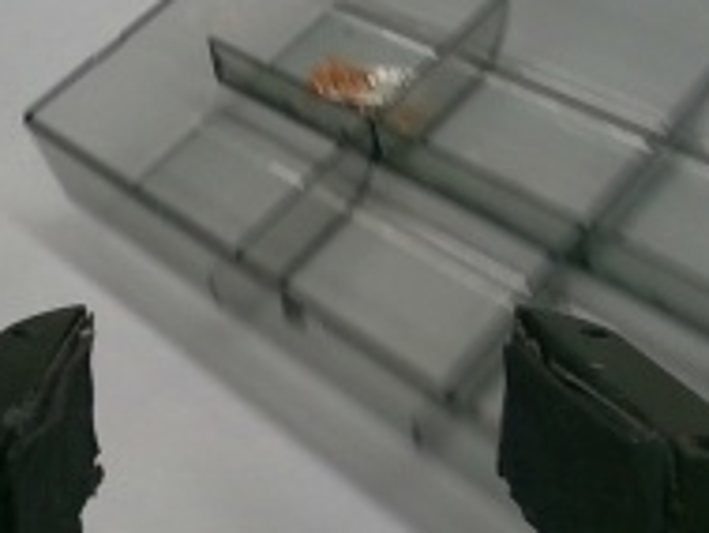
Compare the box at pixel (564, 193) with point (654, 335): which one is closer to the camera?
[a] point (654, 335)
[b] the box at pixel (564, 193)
[a]

